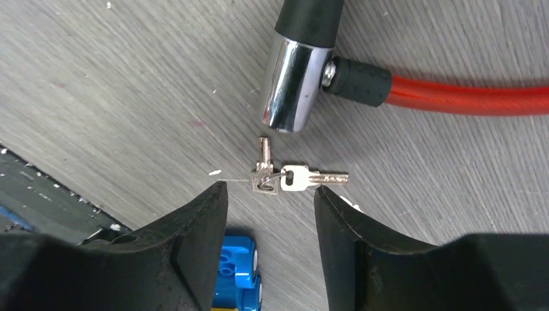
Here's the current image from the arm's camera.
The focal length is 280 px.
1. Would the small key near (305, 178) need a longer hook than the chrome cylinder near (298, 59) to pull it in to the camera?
yes
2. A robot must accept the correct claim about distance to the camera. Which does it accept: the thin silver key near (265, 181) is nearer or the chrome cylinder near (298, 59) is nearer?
the chrome cylinder is nearer
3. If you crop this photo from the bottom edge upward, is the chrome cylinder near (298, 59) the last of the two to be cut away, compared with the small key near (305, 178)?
yes
